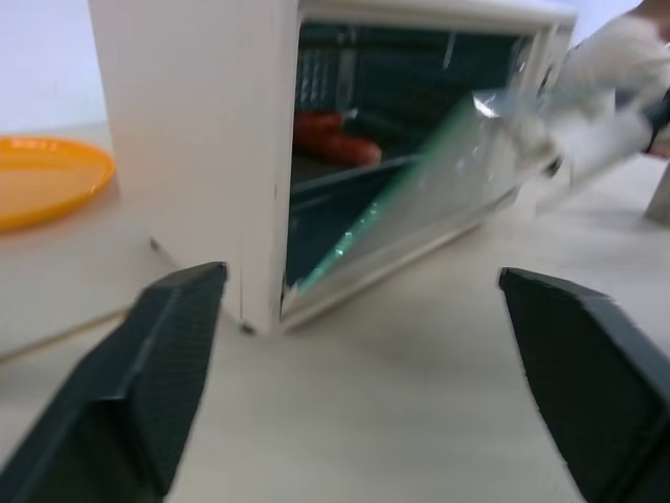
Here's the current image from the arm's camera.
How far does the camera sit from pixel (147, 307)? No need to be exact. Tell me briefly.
Maybe 7 cm.
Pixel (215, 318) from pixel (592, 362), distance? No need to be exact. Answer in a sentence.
I'd say 8 cm.
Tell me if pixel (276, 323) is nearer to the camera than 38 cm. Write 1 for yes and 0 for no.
1
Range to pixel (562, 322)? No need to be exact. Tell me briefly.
8 cm or so.
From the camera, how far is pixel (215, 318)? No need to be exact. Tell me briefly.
10 cm from the camera.
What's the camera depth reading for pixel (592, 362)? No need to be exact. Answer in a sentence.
The depth is 7 cm.
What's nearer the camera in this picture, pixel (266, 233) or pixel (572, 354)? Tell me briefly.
pixel (572, 354)
